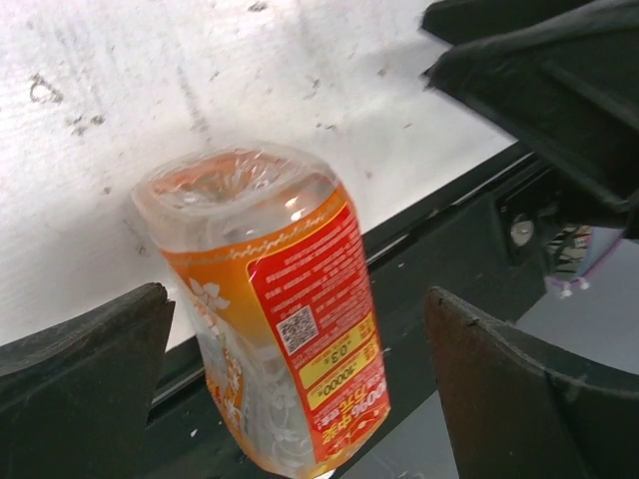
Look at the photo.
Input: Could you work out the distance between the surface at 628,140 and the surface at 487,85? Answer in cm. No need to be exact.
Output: They're about 5 centimetres apart.
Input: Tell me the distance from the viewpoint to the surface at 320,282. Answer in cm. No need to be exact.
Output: It's about 15 centimetres away.
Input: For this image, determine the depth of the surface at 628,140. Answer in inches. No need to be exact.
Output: Estimated at 6 inches.
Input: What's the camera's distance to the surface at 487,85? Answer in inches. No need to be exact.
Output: Approximately 6 inches.
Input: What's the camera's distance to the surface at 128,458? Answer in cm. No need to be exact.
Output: That's 11 centimetres.
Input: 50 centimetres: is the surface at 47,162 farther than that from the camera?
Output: No
